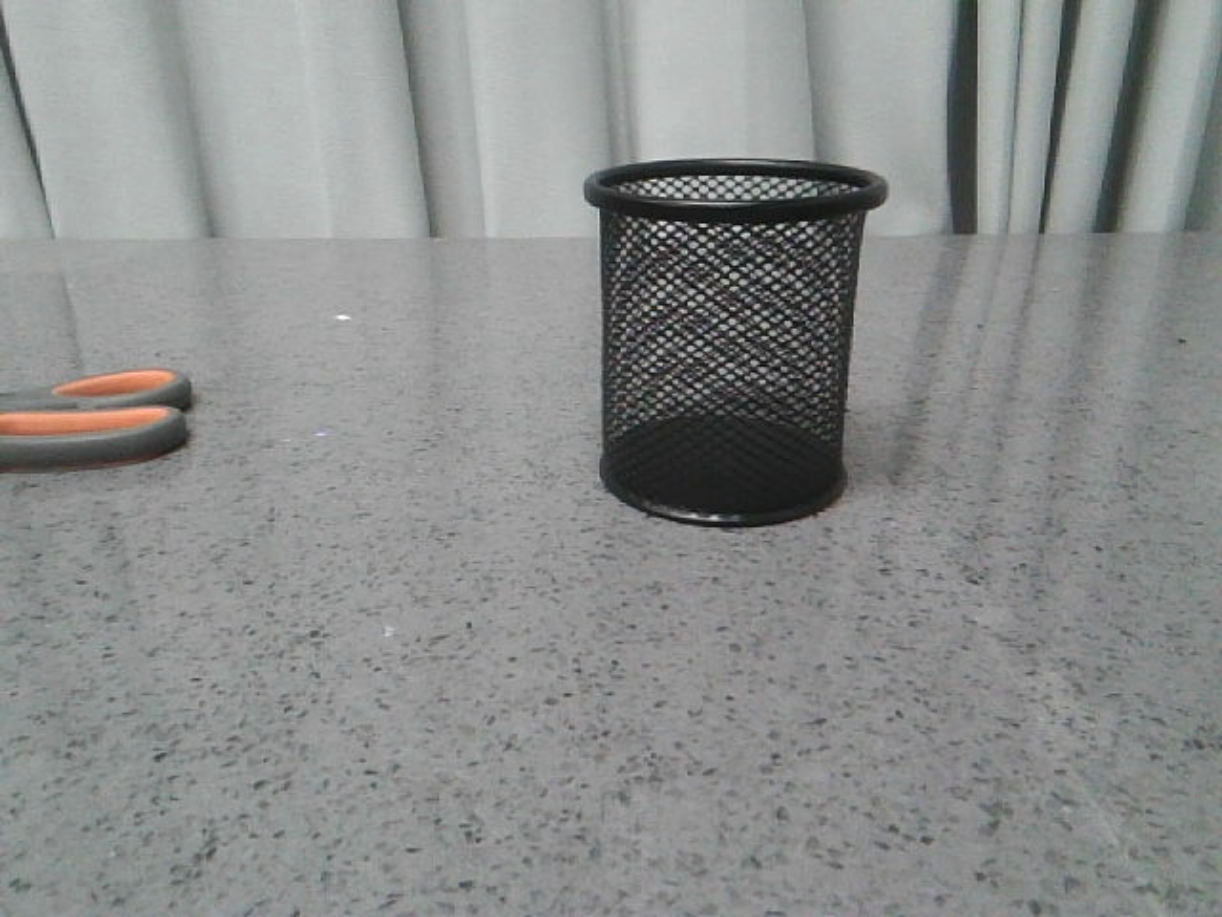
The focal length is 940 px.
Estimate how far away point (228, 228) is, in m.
0.711
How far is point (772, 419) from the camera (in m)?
0.268
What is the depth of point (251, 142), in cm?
69.0
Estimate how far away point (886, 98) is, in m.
0.676
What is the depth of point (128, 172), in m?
0.651
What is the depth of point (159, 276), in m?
0.684
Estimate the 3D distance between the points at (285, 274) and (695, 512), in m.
0.542
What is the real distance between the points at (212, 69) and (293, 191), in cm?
9.8
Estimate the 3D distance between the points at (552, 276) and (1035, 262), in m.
0.364
